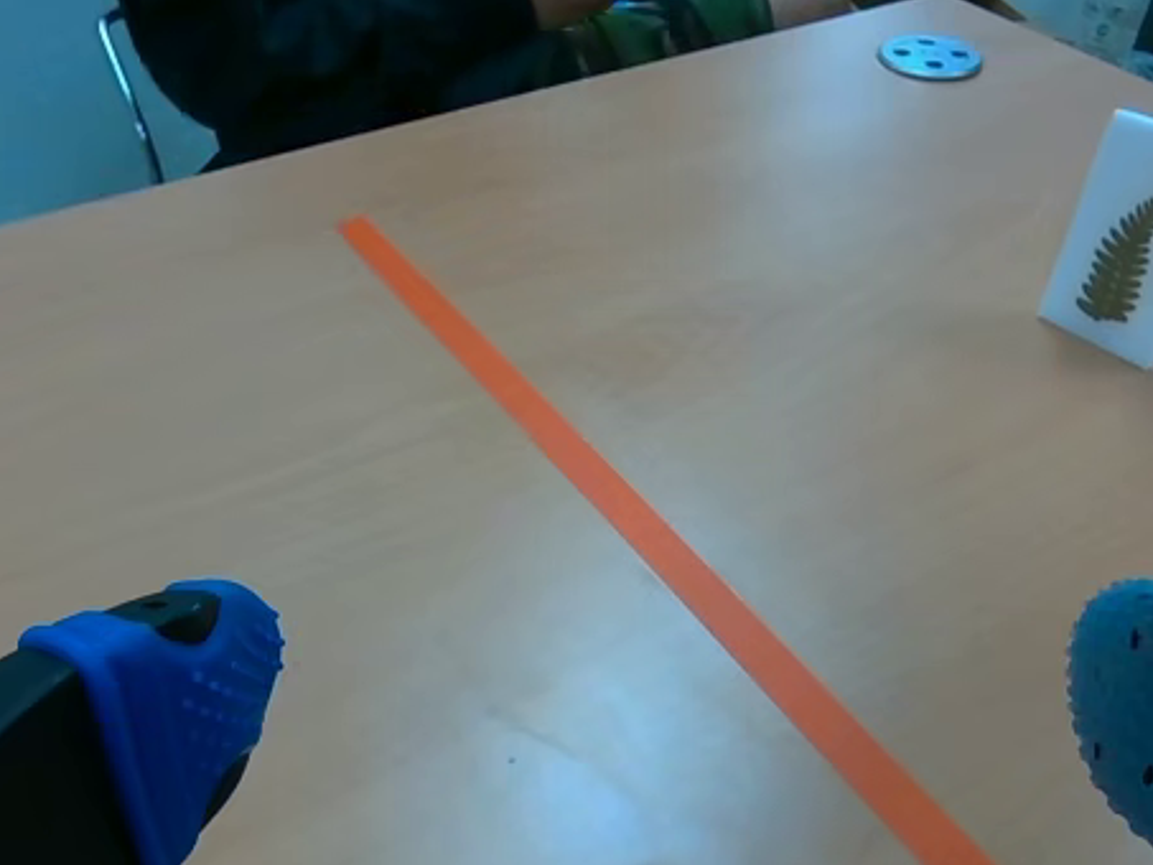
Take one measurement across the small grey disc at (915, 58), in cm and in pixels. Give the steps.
Physical size ≈ 7.1 cm
Endpoints: (879, 58), (981, 58)
Size in pixels = 981 - 879 = 102 px
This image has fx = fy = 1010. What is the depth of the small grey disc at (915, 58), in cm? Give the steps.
Depth = focal length · physical size / size in pixels = 1010 · 7.1 / 102 = 70.3 cm
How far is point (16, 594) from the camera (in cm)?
37.1
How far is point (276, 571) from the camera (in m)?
0.382
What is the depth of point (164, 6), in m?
0.794
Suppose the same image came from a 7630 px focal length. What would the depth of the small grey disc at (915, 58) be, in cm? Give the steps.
Depth = focal length · physical size / size in pixels = 7630 · 7.1 / 102 = 531.1 cm
